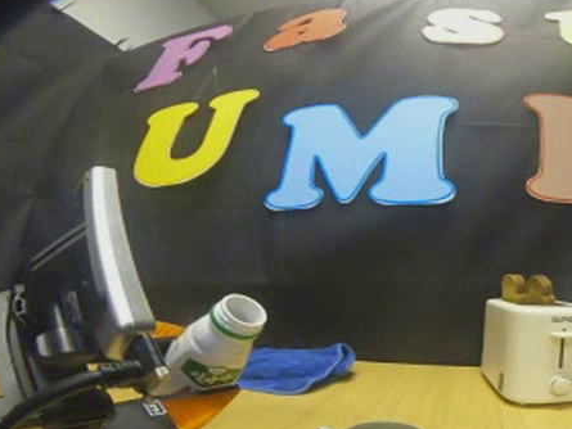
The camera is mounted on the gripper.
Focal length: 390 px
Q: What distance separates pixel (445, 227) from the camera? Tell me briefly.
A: Approximately 0.668 metres.
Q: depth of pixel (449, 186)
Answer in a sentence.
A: It's roughly 0.681 metres from the lens.
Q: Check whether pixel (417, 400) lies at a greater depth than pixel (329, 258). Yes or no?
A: no
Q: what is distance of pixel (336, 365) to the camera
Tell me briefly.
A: 0.588 metres or so.
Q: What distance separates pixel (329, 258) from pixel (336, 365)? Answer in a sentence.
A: They're about 0.242 metres apart.
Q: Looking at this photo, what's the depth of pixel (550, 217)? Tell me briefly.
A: Somewhere near 0.589 metres.
